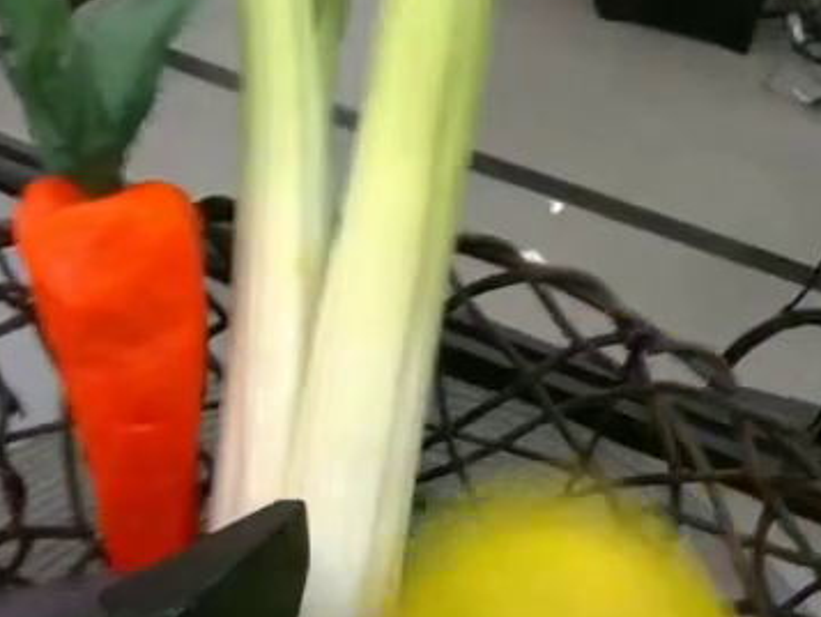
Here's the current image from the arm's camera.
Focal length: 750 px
The lateral correction needed for the leek located at (339, 323) is to the left.
The approach depth from the fingertips to the leek located at (339, 323) is about 5.4 centimetres.
Ignoring sideways offset, the carrot located at (109, 235) is ahead of the fingertips along the gripper's axis by 5.7 centimetres.
The lateral move that lines the hand up with the carrot located at (109, 235) is 9.0 centimetres left.
